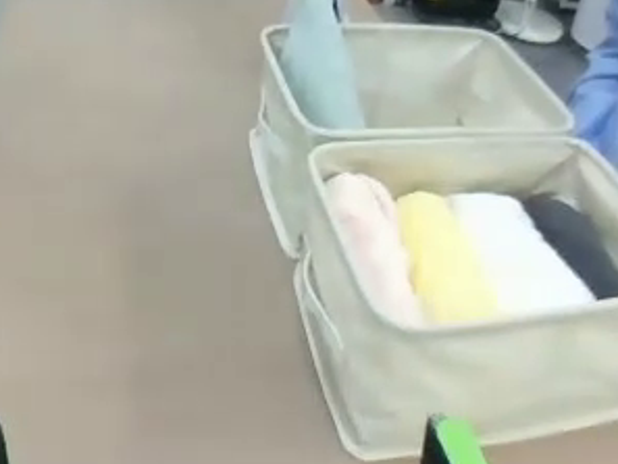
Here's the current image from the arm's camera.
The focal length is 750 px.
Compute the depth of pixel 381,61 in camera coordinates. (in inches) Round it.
Approximately 33in.

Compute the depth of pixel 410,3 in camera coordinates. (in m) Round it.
I'd estimate 3.35m.

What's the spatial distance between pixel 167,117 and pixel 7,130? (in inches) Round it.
It comes to 8in.

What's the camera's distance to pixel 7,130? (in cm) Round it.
It's 83cm away.

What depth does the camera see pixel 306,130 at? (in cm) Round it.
Its depth is about 64cm.

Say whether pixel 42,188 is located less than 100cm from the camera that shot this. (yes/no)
Yes

